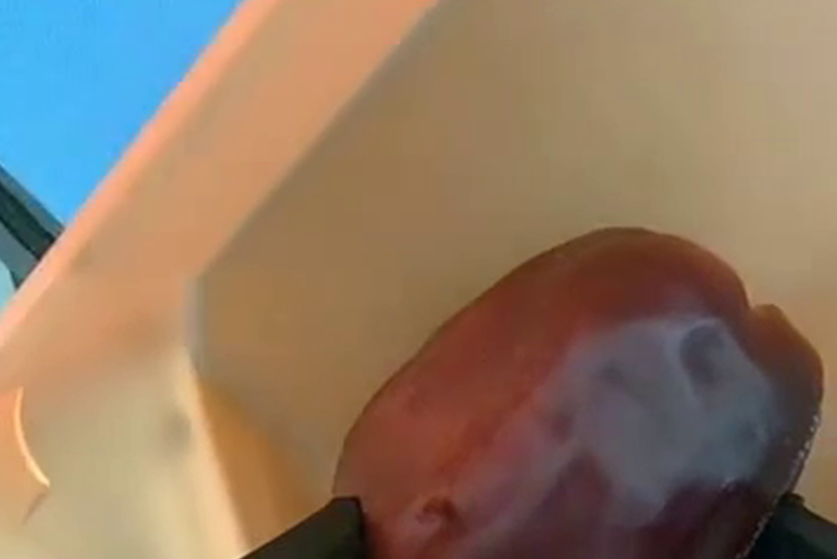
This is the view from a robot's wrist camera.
In camera terms, does the TCP go up or down to point at the dark red food?
Answer:
up
Tell me how far the end effector's fingertips are from the orange bin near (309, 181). Report lengths in cm. Just the number.
Answer:
8.0
Which side of the fingers is the dark red food on, and how far over? Report lengths in cm. Just the number. Use signs: + is left.
Answer:
-0.2
